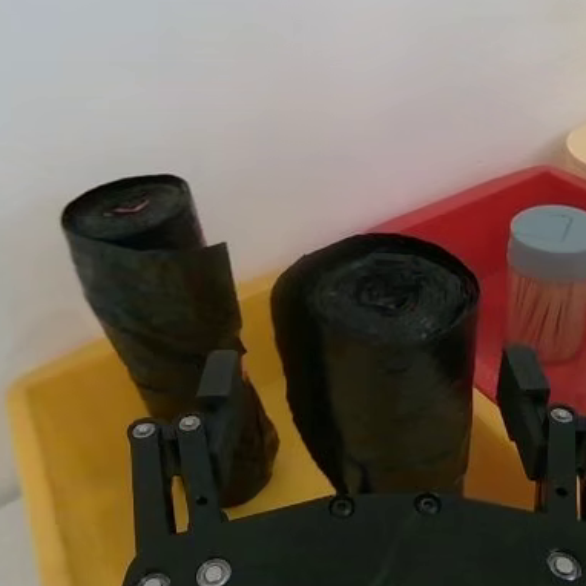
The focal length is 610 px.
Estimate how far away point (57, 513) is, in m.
0.238
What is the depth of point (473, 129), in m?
0.396
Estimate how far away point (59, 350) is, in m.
0.300
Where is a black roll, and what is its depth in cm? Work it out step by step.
Pixel: (373, 310)
Endpoints: (284, 363), (473, 363)
Size in pixels = 473 - 284 = 189 px
Physical size ≈ 5.2 cm
Distance = focal length · physical size / size in pixels = 610 · 5.2 / 189 = 16.8 cm
